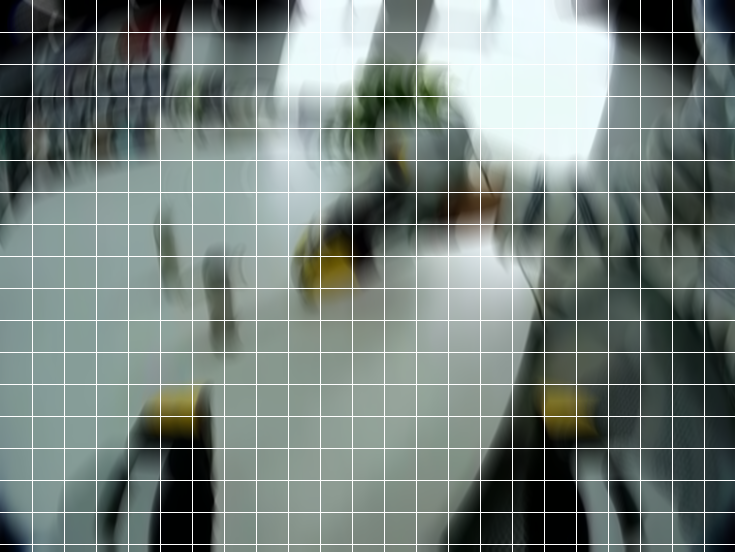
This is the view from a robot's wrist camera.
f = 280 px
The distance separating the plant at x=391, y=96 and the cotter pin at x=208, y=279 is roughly 89.9 centimetres.
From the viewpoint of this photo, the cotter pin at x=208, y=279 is 16.1 centimetres away.
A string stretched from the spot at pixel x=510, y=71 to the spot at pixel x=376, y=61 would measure 144.8 centimetres.
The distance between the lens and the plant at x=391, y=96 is 79.7 centimetres.
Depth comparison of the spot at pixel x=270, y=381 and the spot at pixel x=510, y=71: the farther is the spot at pixel x=510, y=71.
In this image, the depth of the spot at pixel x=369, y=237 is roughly 23.8 centimetres.
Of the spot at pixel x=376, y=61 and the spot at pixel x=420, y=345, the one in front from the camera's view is the spot at pixel x=420, y=345.
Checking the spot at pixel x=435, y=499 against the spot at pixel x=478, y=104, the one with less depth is the spot at pixel x=435, y=499.
